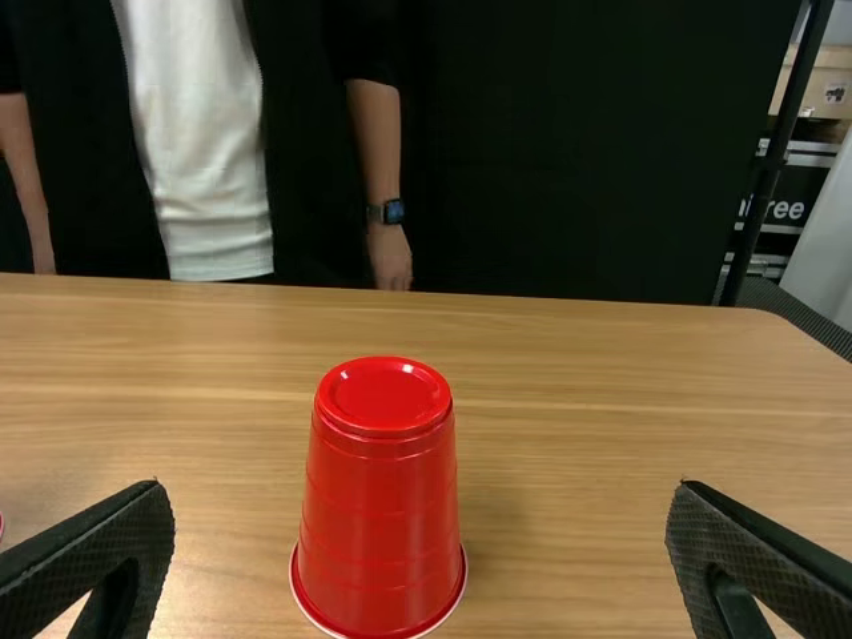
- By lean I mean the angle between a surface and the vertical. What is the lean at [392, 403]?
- roughly 88°
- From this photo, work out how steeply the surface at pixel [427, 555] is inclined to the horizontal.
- roughly 81°
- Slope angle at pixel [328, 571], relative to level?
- roughly 82°
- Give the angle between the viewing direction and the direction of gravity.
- roughly 64°
